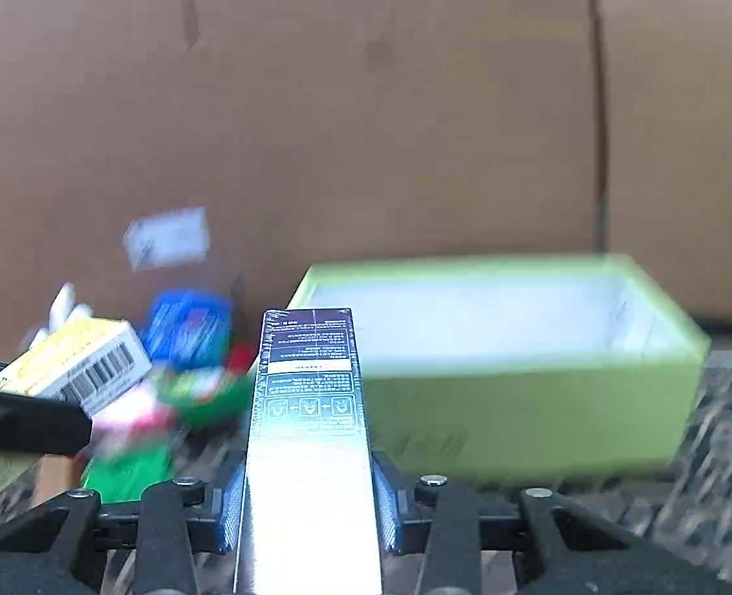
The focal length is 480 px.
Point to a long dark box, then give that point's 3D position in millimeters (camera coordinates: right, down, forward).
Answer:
[308,424], at (-16, 36, 132)

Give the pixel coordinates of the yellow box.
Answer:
(66, 373)

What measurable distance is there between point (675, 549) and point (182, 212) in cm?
44.9

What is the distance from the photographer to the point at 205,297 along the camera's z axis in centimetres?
38.0

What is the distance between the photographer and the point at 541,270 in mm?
381

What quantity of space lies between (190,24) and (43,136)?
0.598 feet

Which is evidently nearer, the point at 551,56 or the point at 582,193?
the point at 551,56

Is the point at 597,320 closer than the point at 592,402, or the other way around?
the point at 592,402

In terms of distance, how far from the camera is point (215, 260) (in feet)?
1.363

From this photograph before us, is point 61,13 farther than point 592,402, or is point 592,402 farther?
point 61,13

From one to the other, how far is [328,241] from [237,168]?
0.099 metres

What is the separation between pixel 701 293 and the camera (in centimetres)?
40.5

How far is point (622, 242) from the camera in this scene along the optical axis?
396mm

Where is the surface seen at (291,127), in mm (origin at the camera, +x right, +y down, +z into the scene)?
(-57, -139, 370)

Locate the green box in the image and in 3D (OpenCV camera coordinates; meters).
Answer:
[538,373], at (0.093, 0.038, 0.243)

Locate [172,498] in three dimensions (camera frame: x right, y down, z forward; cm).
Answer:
(-3.6, 3.8, 8.1)

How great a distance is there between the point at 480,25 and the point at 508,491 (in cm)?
34.1

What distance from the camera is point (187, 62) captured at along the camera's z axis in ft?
1.138

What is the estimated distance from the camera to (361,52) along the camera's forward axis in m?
0.346

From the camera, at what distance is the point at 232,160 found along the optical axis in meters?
0.381
